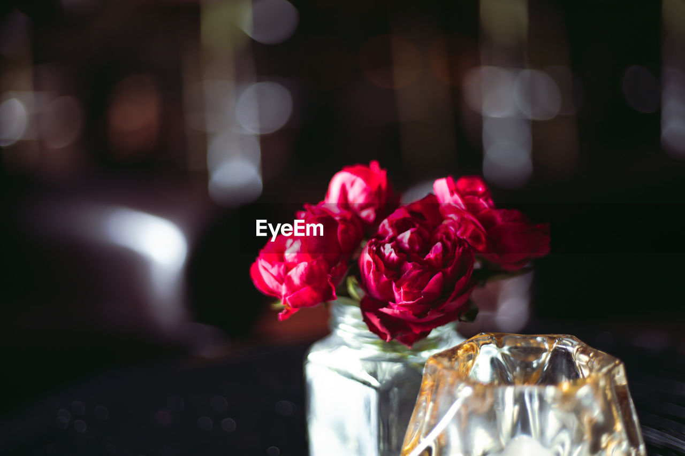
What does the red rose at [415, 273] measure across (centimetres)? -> 4.8
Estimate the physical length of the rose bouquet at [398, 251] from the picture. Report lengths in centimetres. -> 12.5
